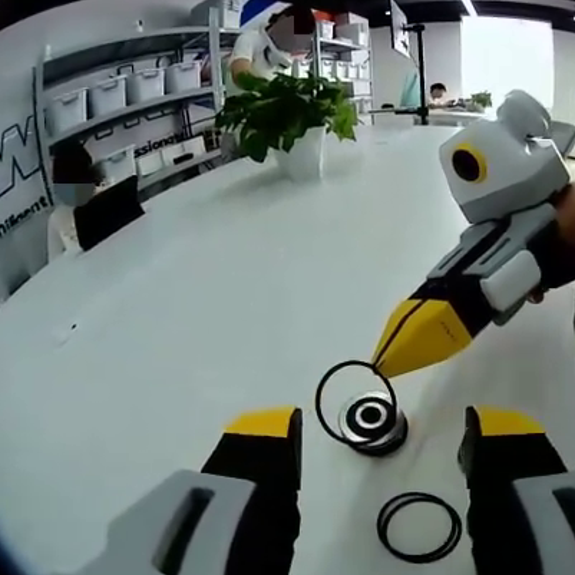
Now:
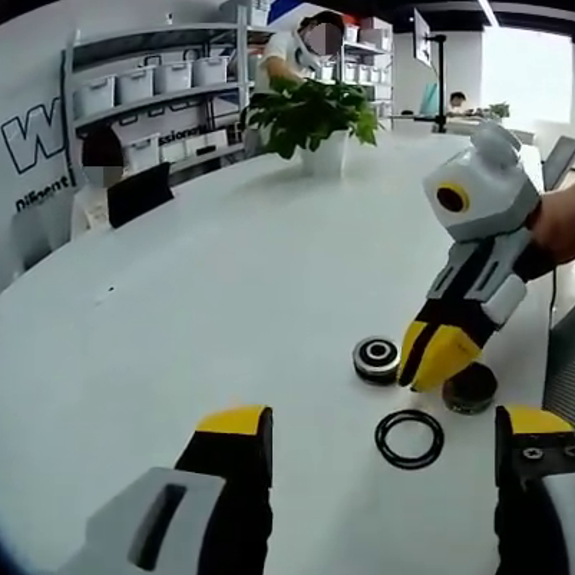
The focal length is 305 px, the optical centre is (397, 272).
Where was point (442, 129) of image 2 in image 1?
[424, 121]
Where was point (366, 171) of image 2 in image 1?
[346, 169]
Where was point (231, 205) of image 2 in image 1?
[201, 218]
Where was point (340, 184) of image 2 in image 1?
[319, 185]
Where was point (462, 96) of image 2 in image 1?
[442, 87]
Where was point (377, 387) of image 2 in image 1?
[371, 458]
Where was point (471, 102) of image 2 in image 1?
[451, 93]
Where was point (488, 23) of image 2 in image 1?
[466, 13]
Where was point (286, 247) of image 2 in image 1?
[256, 266]
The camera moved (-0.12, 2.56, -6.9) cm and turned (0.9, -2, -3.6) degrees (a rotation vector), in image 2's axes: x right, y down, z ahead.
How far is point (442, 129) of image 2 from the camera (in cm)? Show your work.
Same point in image 1: (424, 121)
Lens distortion: too large to triangulate
Depth by eye ≈ 195.0 cm
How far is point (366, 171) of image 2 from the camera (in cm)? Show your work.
Same point in image 1: (346, 169)
Lens distortion: small
Without the rotation = (346, 169) rotated by (-0.9, 2, 3.6) degrees = (363, 172)
Shift in x = 363 - 366 = -3 px, too small to triangulate
Depth by eye ≈ 84.9 cm
